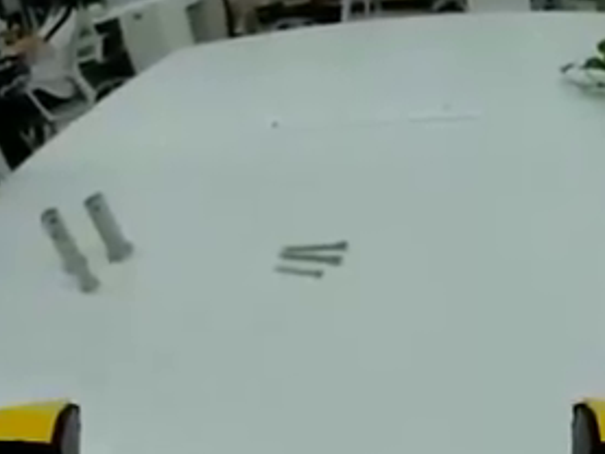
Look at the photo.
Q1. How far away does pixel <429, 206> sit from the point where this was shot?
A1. about 15 in

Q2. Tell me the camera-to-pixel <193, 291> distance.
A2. about 14 in

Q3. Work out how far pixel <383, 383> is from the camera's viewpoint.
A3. about 10 in

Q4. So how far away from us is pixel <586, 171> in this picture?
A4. about 15 in

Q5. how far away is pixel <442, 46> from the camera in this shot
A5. about 30 in

